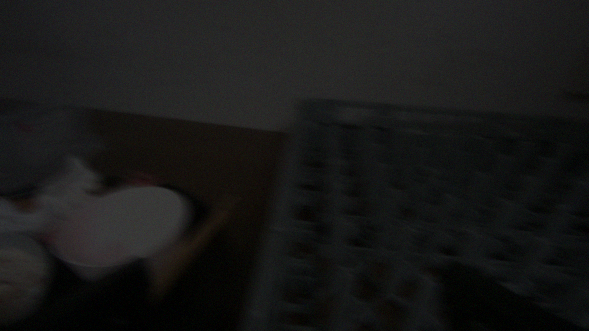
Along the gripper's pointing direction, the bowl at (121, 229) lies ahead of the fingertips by 20 cm.
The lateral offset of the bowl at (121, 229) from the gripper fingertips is 19 cm to the left.
